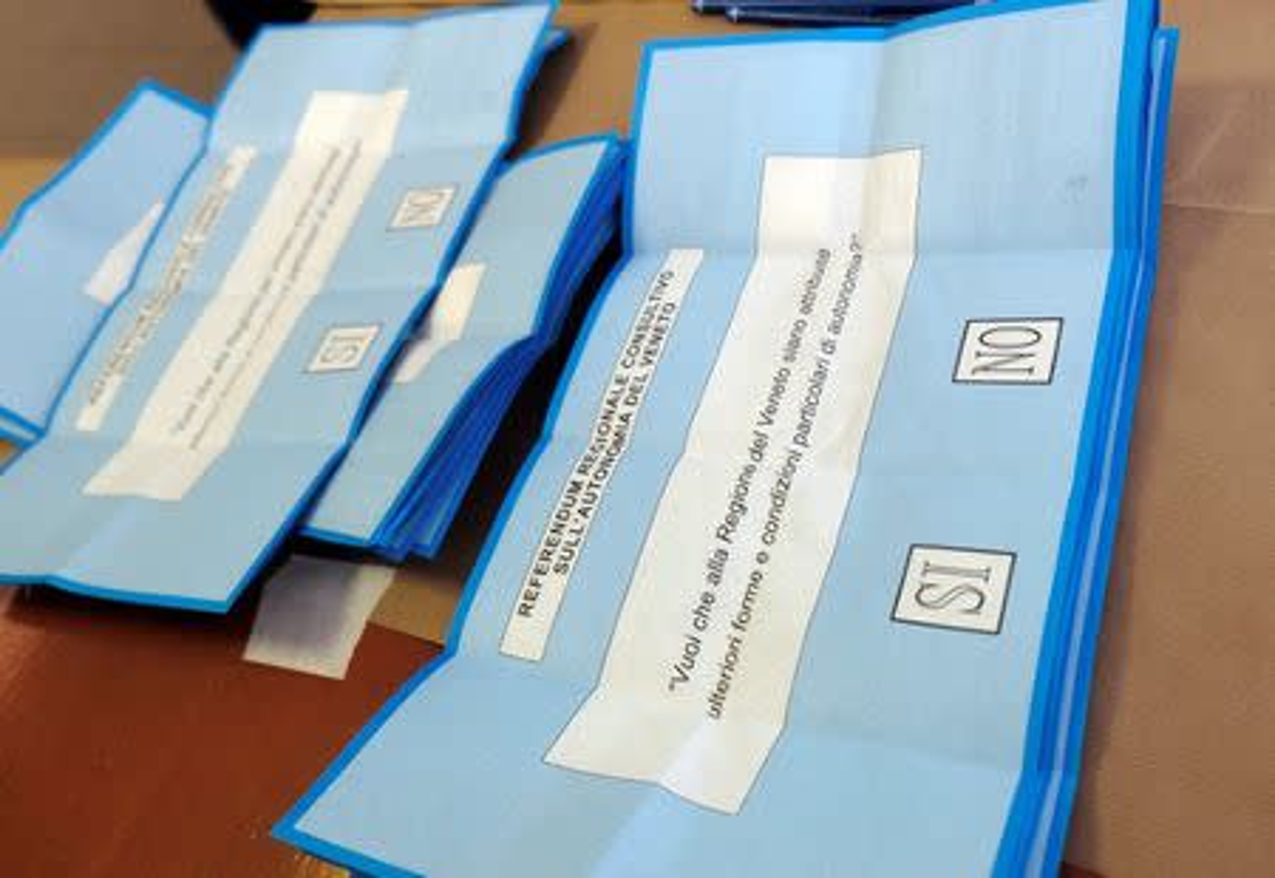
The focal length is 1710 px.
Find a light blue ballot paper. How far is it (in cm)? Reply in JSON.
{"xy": [474, 346], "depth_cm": 96.5}
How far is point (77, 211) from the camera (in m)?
1.166
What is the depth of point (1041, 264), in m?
0.857
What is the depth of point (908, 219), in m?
0.906
